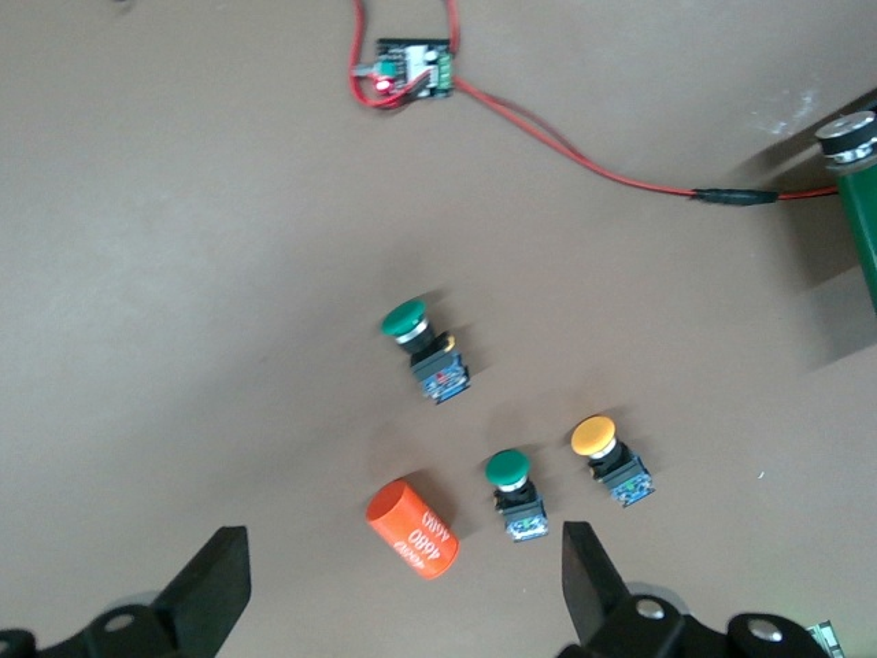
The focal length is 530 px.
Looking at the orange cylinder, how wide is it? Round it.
2in
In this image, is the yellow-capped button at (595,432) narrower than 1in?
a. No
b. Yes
a. No
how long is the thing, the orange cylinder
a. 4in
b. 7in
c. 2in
a. 4in
